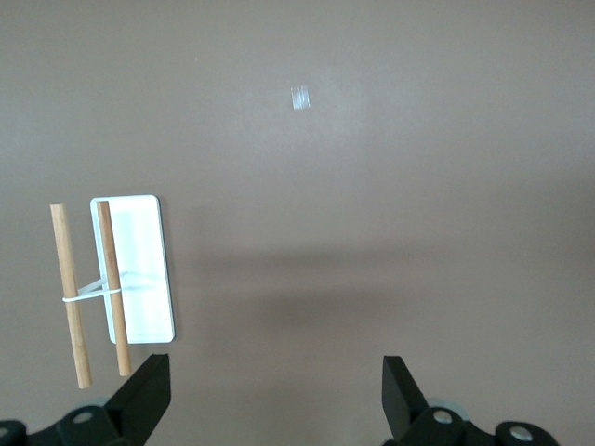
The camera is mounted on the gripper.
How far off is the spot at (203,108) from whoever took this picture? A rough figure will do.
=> 531 mm
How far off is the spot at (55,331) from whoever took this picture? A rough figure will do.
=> 596 mm
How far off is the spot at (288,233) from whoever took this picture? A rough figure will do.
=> 554 mm
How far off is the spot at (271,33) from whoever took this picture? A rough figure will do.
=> 511 mm
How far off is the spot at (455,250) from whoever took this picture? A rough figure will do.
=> 547 mm
